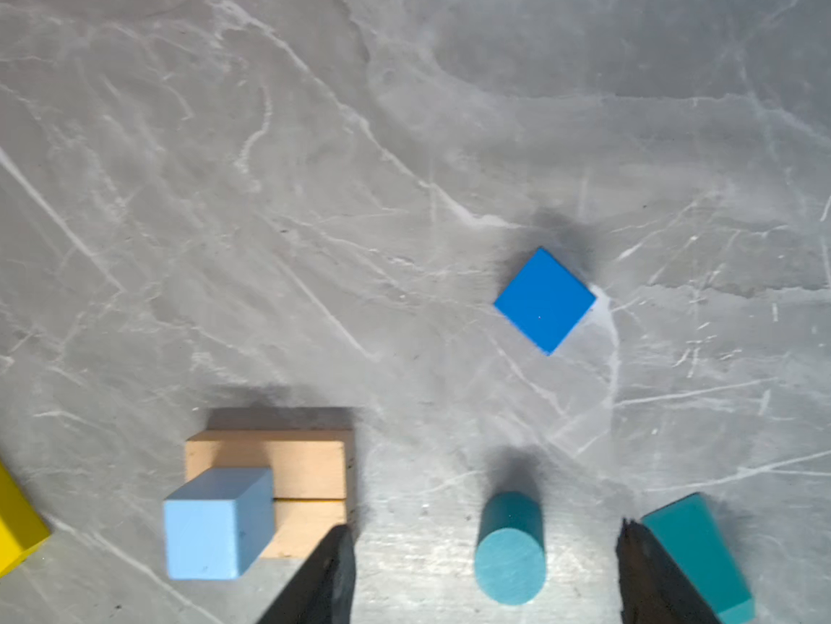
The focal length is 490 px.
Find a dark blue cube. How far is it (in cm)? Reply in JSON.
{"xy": [544, 300], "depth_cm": 19.2}
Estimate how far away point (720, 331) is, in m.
0.216
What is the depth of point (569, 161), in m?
0.219
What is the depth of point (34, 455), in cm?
24.5
